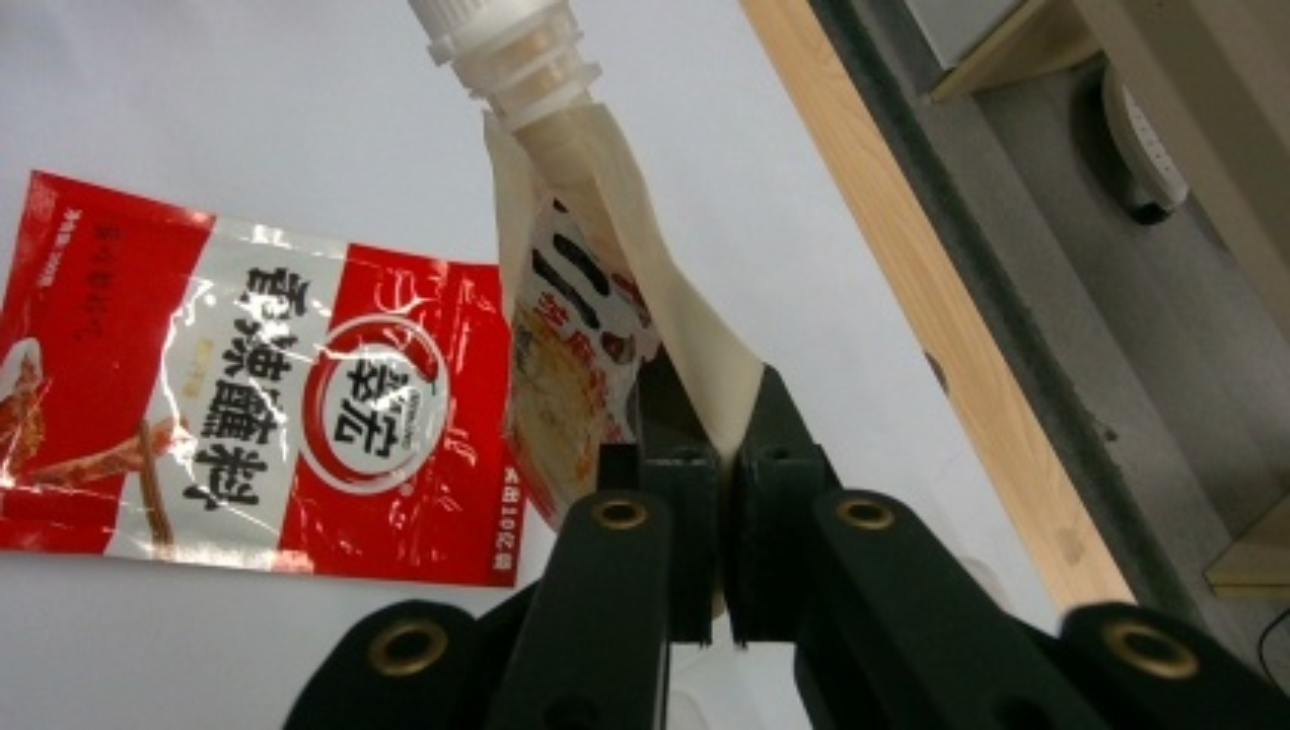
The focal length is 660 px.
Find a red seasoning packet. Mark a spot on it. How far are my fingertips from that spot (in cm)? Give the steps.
Where the fingertips would meet: pixel (695, 402), depth ≈ 11.2 cm
Red seasoning packet: pixel (254, 369), depth ≈ 29.0 cm
Ahead = object depth - fingertip depth = 29.0 - 11.2 = 17.8 cm
Right of the fingertips ≈ -18.0 cm
Down from the fingertips ≈ -0.4 cm
Total distance = sqrt(ahead^2 + right^2 + down^2) = sqrt(17.8^2 + (-18.0)^2 + (-0.4)^2) = 25.3 cm
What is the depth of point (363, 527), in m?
0.289
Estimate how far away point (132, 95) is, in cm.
31.5
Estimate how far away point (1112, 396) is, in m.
1.377
